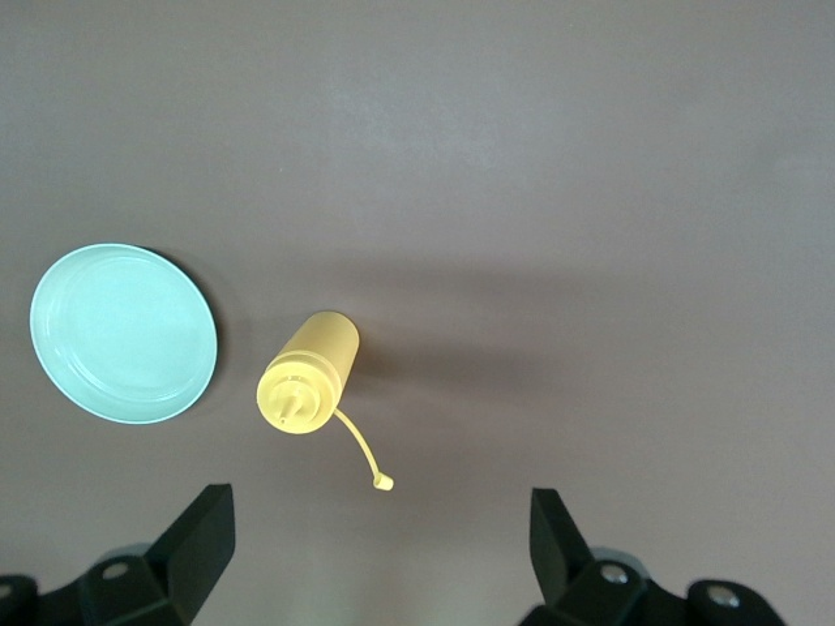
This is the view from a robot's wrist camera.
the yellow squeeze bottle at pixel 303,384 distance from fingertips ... 229 mm
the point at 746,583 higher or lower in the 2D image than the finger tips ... lower
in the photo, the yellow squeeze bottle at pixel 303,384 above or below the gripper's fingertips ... above
